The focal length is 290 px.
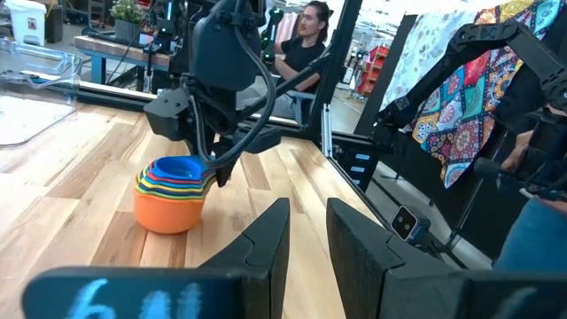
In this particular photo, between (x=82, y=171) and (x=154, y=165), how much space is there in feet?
0.54

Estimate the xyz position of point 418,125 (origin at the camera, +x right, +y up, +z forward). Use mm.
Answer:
(1402, 388, 3008)

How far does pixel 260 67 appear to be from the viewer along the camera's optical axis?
266 mm

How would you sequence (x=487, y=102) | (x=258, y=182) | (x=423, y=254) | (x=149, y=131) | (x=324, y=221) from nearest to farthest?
(x=423, y=254)
(x=324, y=221)
(x=258, y=182)
(x=149, y=131)
(x=487, y=102)

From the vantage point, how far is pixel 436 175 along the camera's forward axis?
275.2cm

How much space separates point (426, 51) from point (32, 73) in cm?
335.4

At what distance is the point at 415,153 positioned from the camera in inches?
121.39

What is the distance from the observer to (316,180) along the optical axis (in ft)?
1.94

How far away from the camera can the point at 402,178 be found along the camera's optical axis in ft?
10.76

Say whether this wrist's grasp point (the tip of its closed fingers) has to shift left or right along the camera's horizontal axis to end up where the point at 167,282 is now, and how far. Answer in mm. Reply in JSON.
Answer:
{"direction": "left", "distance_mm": 24}

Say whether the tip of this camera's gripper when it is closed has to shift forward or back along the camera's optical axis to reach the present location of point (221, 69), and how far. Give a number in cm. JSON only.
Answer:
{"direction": "forward", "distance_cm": 15.1}

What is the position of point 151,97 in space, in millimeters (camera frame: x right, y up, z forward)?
(-347, 167, 744)

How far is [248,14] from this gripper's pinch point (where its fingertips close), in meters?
0.21

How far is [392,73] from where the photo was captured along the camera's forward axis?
11.584 ft

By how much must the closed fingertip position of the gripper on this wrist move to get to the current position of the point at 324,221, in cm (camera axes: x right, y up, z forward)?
(5.2, -7.6, 34.6)

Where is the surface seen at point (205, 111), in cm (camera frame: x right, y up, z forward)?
(-8.8, 5.6, 31.5)

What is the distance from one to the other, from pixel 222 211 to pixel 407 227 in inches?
11.11

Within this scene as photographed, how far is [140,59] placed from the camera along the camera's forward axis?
1550 millimetres

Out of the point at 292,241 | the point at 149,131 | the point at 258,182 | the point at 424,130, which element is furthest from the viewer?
the point at 424,130

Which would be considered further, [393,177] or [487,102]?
[393,177]

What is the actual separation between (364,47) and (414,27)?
1251 millimetres

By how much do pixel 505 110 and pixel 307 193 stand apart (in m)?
2.13

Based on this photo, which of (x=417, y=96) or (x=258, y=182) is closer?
(x=258, y=182)

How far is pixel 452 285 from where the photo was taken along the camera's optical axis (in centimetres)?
4.0

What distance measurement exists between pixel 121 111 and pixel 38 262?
47.7 centimetres

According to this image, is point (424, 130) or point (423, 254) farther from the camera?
point (424, 130)

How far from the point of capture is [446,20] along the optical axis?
2.78 m
